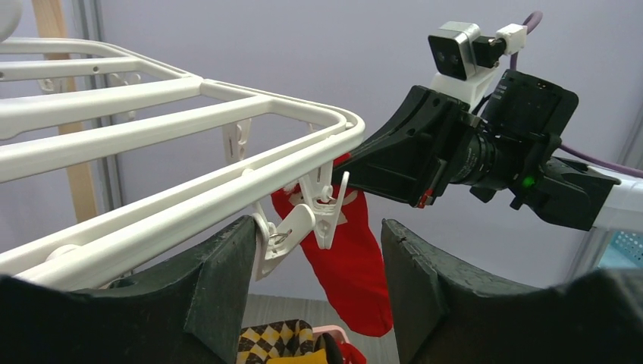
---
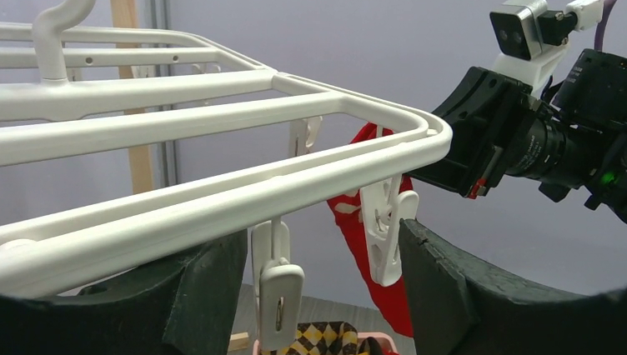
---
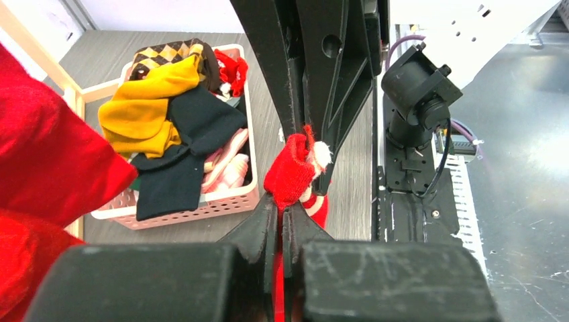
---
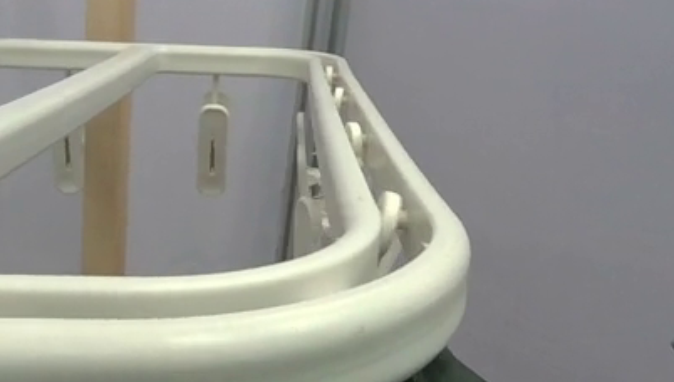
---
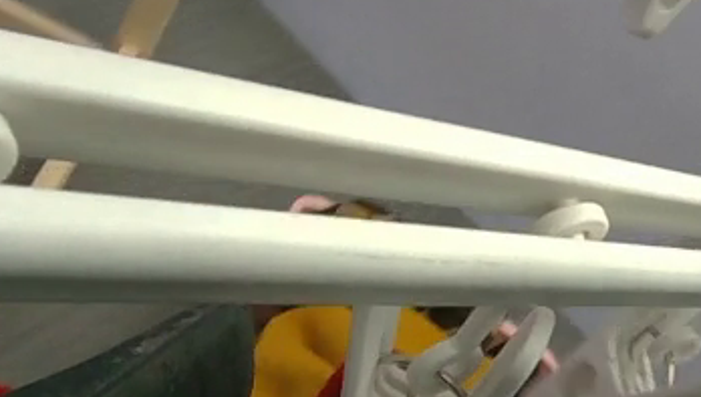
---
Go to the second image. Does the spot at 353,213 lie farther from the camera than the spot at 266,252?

Yes.

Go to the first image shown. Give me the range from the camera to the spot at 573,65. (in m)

0.582 m from the camera.

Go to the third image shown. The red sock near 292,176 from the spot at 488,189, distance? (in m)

Roughly 0.414 m in a straight line.

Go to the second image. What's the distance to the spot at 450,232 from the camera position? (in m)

Approximately 0.686 m.

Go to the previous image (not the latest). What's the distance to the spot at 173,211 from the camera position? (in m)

Close to 0.696 m.

